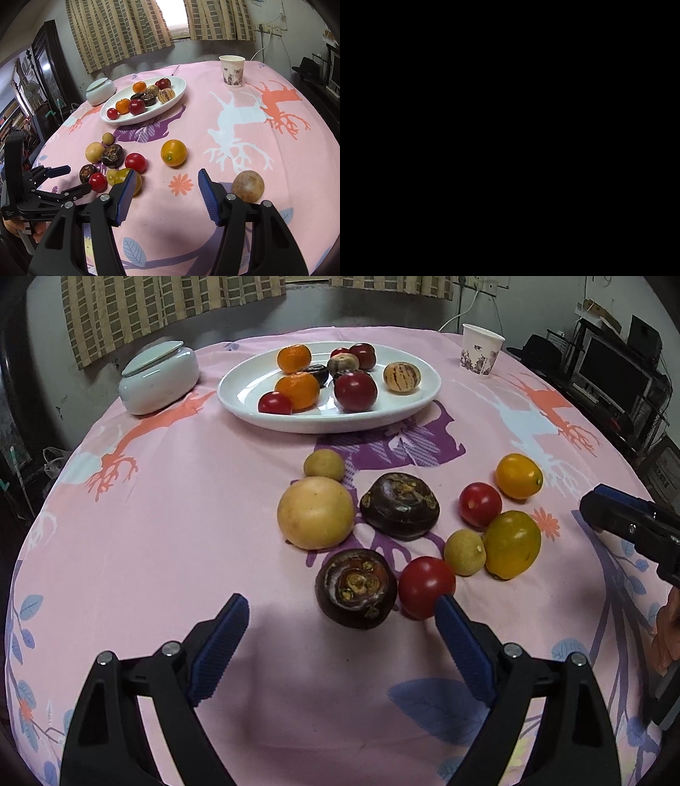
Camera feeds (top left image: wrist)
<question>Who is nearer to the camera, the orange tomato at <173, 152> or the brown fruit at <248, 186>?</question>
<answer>the brown fruit</answer>
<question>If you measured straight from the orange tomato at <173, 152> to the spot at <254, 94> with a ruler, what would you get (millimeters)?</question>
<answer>257 mm</answer>
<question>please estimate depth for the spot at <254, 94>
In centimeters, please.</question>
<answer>26 cm</answer>
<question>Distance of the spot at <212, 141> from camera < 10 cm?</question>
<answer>no</answer>
